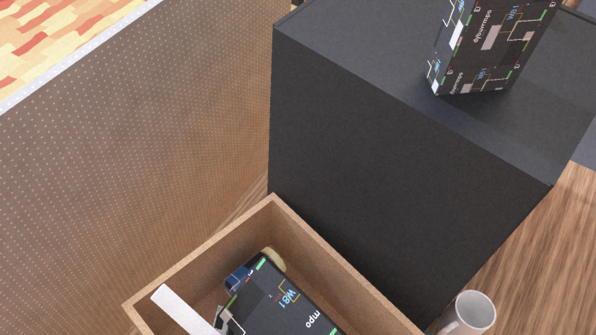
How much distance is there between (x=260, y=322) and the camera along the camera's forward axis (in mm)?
751

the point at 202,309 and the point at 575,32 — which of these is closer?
the point at 575,32

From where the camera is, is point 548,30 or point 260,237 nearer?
point 548,30

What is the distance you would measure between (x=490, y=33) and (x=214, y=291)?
660 mm

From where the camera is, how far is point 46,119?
74.7cm

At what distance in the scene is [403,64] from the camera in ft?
1.78

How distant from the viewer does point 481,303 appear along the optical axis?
0.84m

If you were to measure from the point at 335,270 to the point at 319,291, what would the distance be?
0.12 meters

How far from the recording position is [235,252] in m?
0.85

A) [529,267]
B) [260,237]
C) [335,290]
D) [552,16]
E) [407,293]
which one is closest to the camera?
[552,16]

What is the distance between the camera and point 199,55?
1.03 m

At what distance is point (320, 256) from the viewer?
0.81 metres

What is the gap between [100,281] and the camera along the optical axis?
112.1 centimetres

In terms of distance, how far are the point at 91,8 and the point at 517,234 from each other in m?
2.28

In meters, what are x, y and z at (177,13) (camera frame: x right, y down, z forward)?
(-0.228, -0.290, 0.901)

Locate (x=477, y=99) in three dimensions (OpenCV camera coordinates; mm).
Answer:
(193, -74, 519)

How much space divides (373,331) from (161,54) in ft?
2.10
